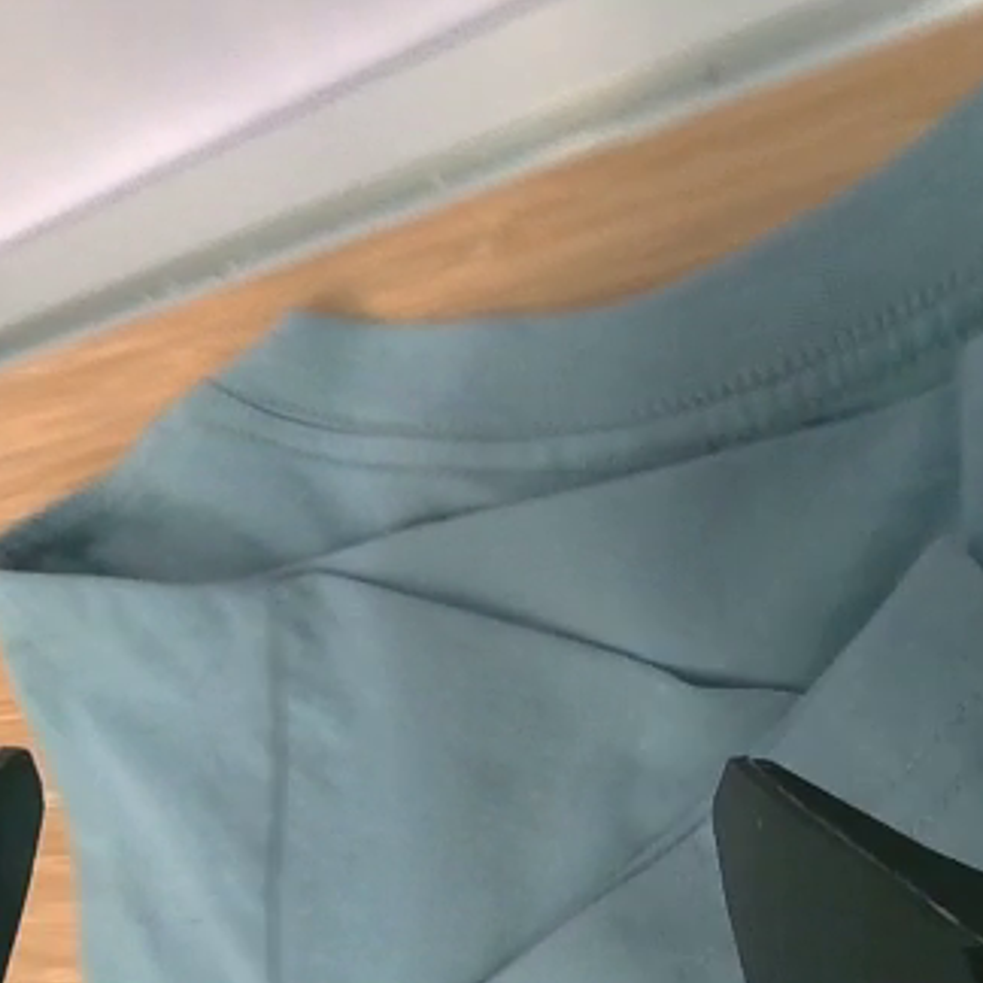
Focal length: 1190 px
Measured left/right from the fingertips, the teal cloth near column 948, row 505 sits 8.2 centimeters to the right.
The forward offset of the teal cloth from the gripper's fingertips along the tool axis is 4.0 centimeters.
